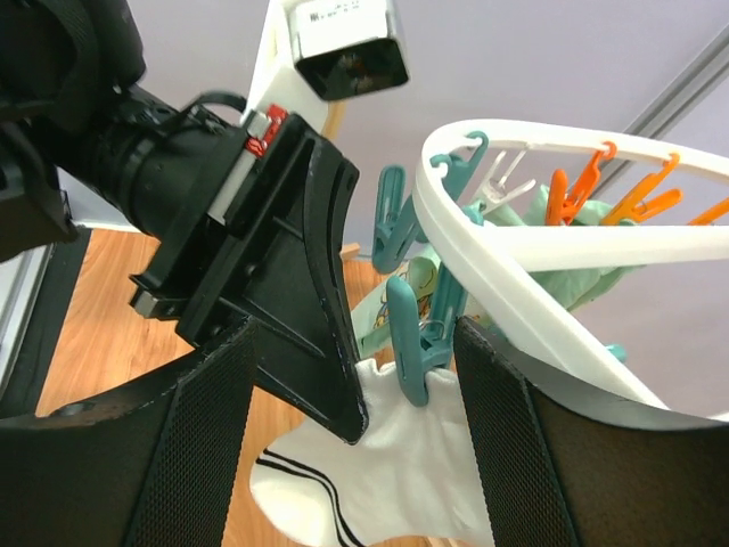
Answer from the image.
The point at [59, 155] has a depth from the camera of 20 centimeters.
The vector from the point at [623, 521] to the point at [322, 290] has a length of 13 centimeters.
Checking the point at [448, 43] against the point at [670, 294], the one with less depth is the point at [448, 43].
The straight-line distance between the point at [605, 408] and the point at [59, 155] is 23 centimeters.
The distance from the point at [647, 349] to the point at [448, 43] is 47 centimeters.
